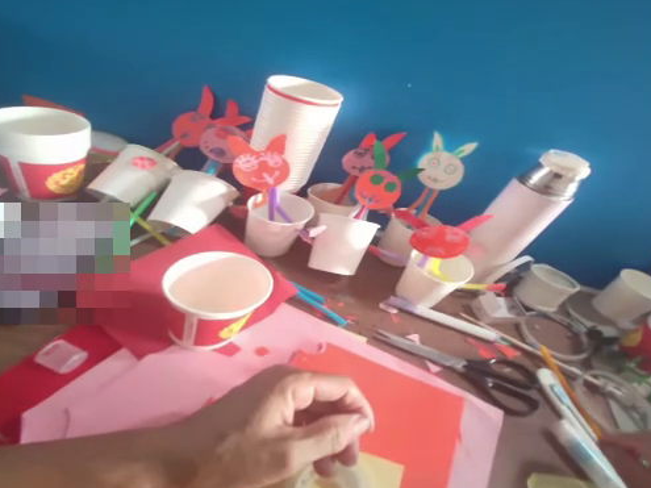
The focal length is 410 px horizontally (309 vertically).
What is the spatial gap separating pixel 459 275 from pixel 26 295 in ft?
1.26

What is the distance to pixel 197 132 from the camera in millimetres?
471

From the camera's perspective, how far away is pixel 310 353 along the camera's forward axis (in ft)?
1.23

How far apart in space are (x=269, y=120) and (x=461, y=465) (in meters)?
0.41

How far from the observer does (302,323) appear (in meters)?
0.40

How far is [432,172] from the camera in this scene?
0.45 meters

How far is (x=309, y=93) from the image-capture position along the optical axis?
38.2 centimetres

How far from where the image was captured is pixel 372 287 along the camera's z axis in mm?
473

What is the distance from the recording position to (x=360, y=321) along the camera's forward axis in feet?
1.39

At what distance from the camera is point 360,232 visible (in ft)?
1.43

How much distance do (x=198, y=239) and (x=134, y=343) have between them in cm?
13.4

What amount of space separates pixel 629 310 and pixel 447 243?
327 millimetres

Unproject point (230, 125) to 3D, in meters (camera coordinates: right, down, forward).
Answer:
(-0.105, -0.177, 0.459)

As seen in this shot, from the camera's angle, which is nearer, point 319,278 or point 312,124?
point 312,124

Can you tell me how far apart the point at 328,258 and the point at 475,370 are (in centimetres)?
20.2

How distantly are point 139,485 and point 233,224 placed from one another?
1.003ft

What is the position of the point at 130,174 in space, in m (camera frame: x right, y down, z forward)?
(-0.194, -0.094, 0.434)

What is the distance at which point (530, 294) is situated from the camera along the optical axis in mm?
493

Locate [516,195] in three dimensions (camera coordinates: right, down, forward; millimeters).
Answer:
(191, -64, 387)
